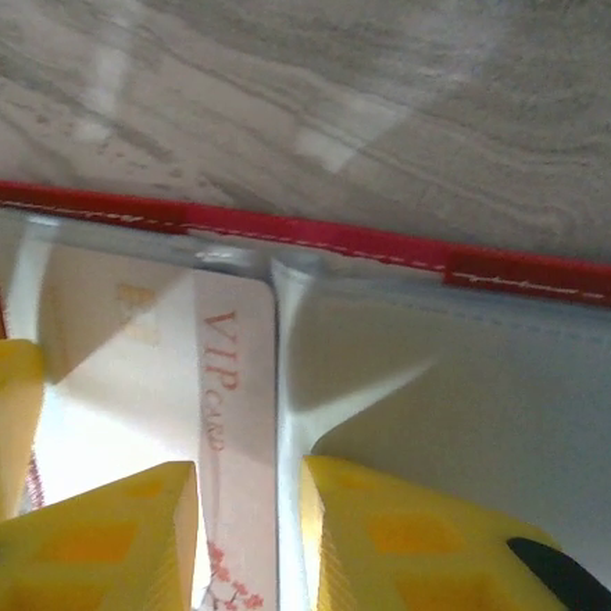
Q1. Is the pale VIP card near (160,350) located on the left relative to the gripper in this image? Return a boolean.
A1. true

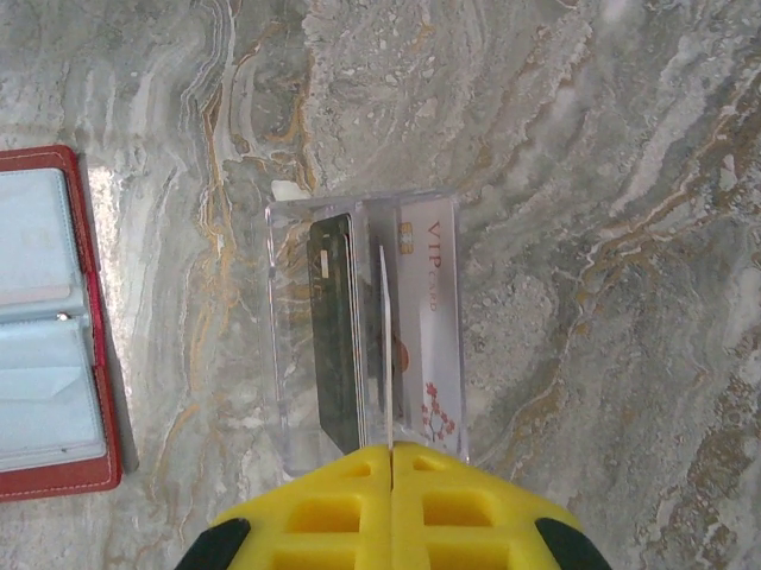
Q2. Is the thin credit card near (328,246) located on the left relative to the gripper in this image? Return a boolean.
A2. true

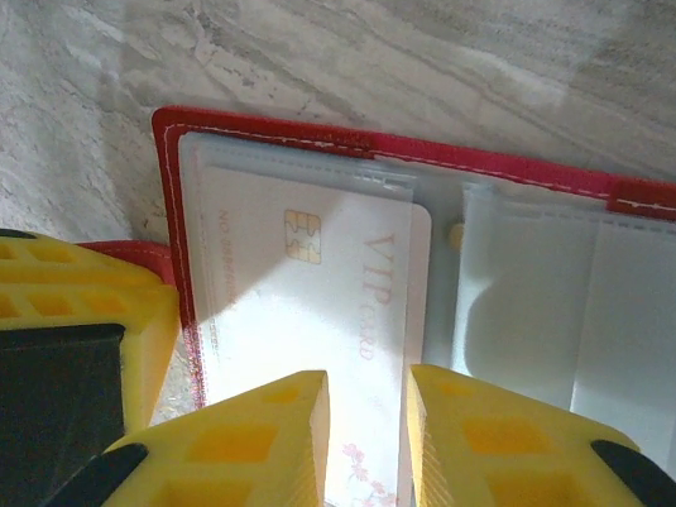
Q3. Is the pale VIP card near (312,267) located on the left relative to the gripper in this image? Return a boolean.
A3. true

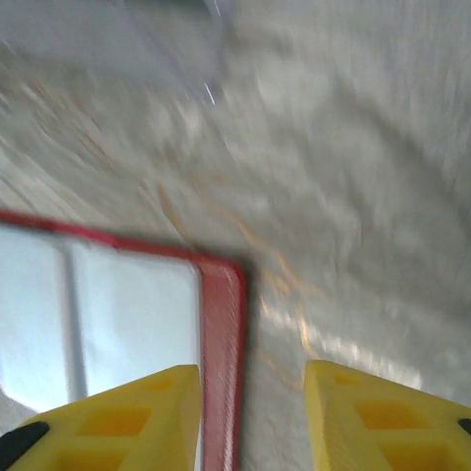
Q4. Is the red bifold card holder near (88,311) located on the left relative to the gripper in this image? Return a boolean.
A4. true

